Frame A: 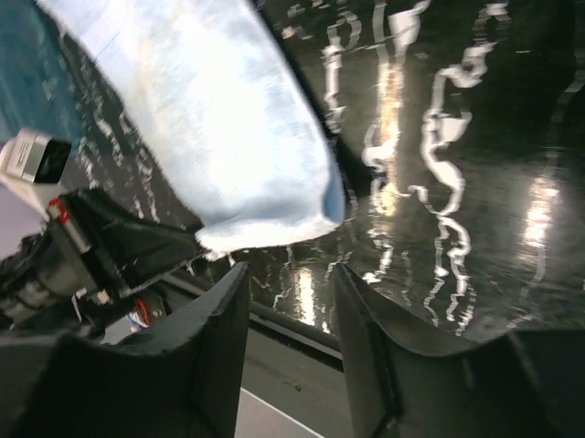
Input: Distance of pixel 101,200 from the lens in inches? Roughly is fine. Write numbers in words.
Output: thirteen inches
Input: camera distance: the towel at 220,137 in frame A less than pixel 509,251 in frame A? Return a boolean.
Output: false
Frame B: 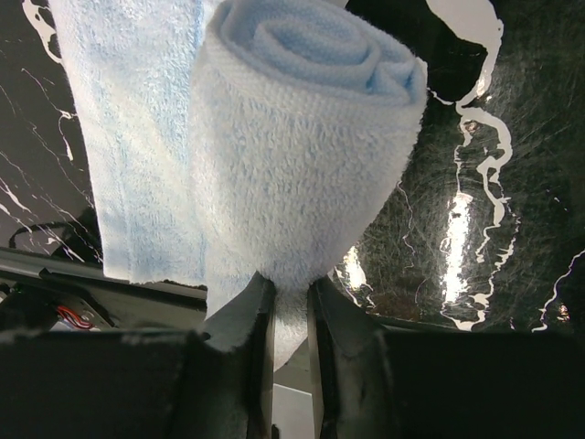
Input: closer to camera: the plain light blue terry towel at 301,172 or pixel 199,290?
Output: the plain light blue terry towel at 301,172
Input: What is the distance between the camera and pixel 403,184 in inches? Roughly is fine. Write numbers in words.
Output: six inches
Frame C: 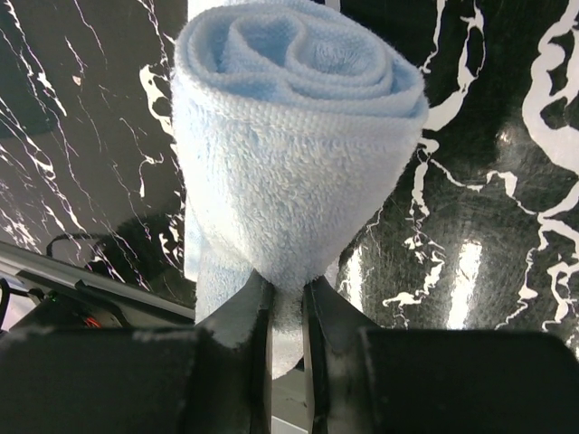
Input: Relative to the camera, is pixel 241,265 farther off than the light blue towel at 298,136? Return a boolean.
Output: true
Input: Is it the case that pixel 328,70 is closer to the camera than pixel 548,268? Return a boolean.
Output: true
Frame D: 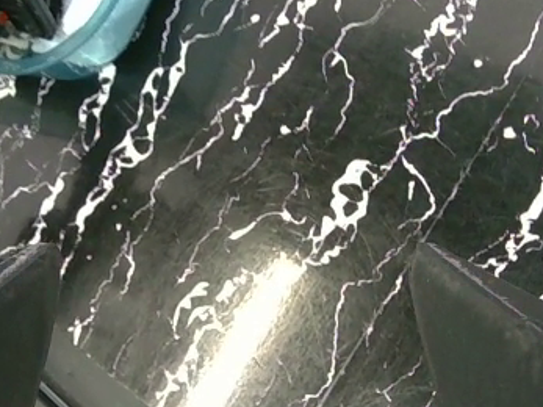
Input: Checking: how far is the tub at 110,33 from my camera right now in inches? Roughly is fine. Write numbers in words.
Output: sixteen inches
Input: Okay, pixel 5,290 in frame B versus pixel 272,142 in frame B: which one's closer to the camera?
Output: pixel 272,142 in frame B
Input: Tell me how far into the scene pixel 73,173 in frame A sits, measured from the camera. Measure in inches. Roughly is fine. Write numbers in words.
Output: twenty-one inches
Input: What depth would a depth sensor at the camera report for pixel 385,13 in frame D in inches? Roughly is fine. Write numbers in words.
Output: sixteen inches
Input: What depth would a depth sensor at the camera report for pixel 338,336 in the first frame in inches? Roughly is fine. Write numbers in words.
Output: thirteen inches
